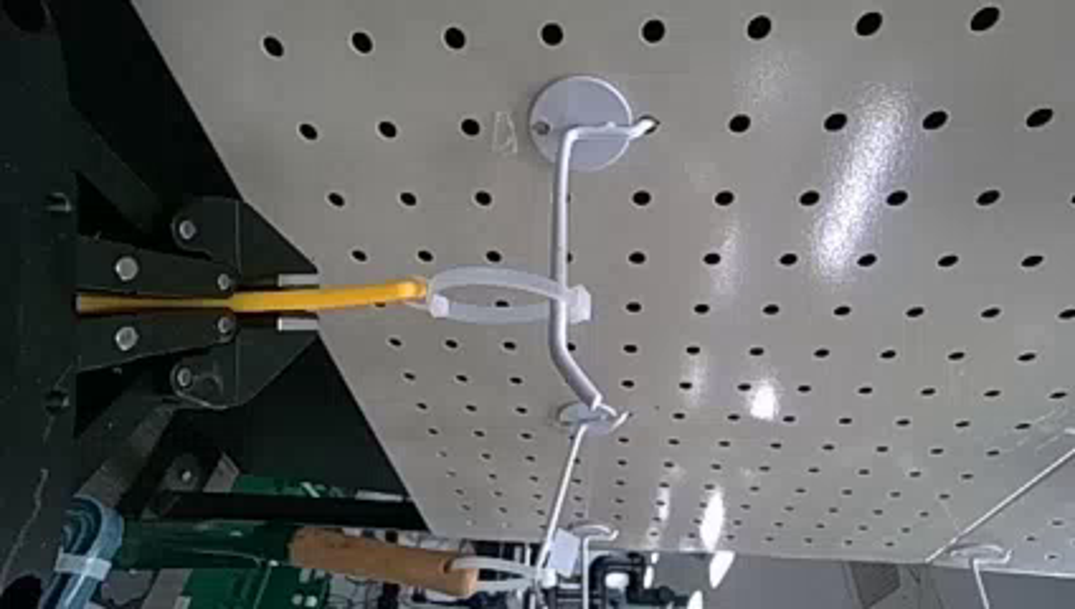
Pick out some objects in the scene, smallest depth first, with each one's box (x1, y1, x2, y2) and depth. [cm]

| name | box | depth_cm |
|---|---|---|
| white zip tie | [53, 553, 112, 581] | 15.6 |
| white pegboard | [137, 0, 1075, 561] | 22.2 |
| wooden handle tool | [289, 528, 479, 599] | 25.9 |
| white metal hook | [948, 543, 1012, 609] | 39.9 |
| white metal hook | [570, 520, 619, 609] | 42.2 |

